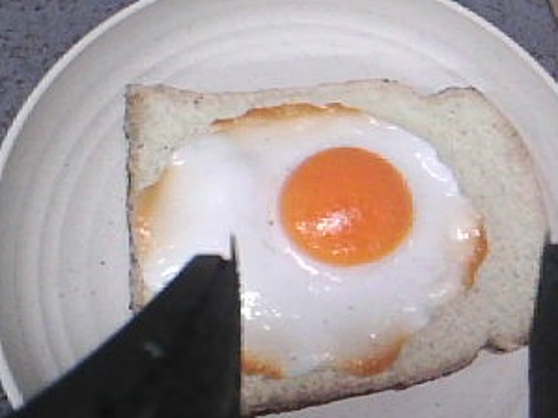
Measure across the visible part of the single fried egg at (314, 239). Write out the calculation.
Real size ≈ 8.8 cm
Opposite edges: (207, 132), (410, 335)
Size in pixels = √((410 − 207)² + (335 − 132)²) = 287 px
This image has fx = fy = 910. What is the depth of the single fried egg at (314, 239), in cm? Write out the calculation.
Depth = focal length × real size ÷ size in pixels = 910 × 8.8 ÷ 287 = 27.9 cm
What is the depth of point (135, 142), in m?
0.286
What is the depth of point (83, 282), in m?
0.278
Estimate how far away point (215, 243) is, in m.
0.267
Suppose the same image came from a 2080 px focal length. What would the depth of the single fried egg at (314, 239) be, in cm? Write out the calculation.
Depth = focal length × real size ÷ size in pixels = 2080 × 8.8 ÷ 287 = 63.8 cm
